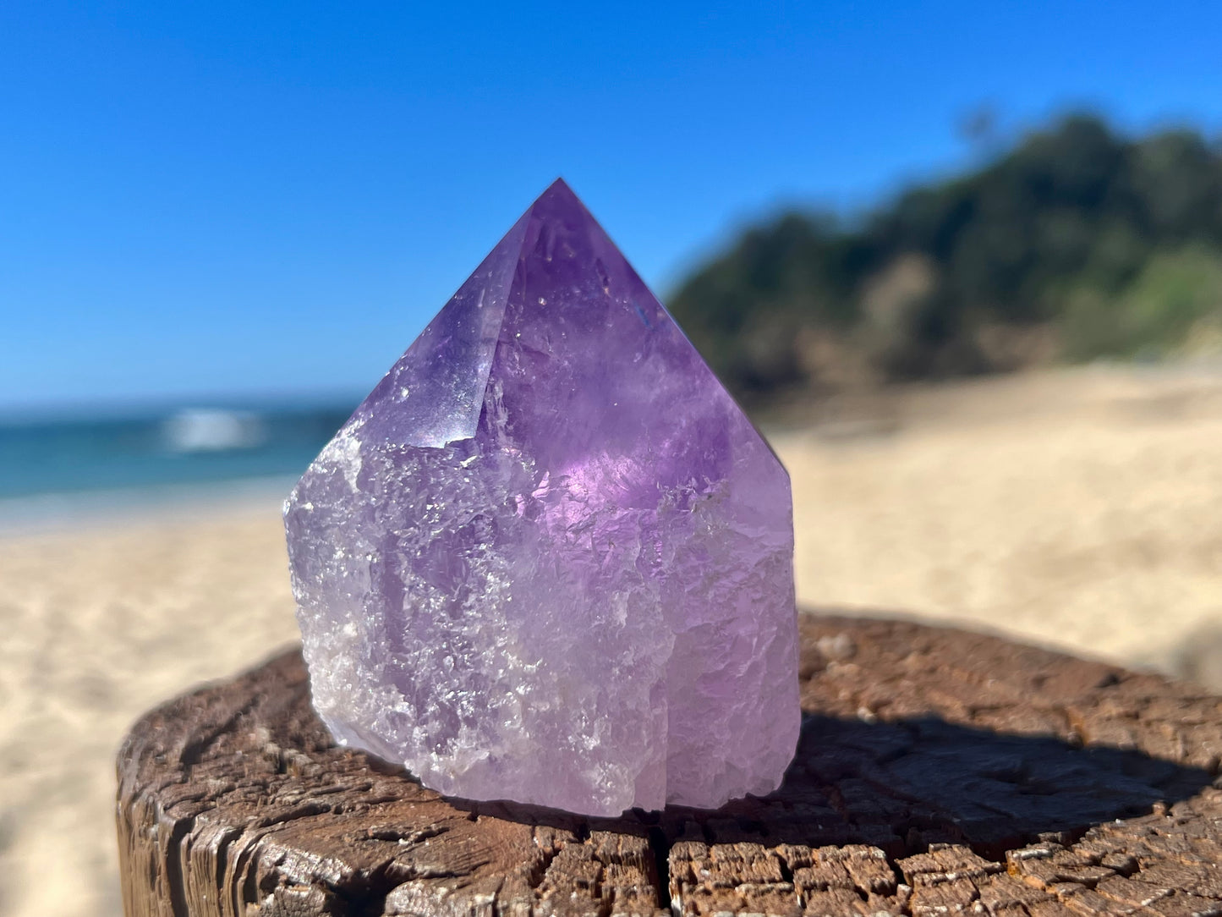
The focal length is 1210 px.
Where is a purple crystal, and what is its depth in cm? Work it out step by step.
Pixel: (554, 548)
Opposite edges: (495, 249), (607, 812)
Span in the image = √((607 − 495)² + (812 − 249)²) = 574 px
True span ≈ 9.0 cm
Distance from the camera = focal length × true span / span in the image = 1210 × 9.0 / 574 = 19.0 cm
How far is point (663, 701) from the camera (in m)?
0.188
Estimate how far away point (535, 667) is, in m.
0.185
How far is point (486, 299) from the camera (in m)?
0.194
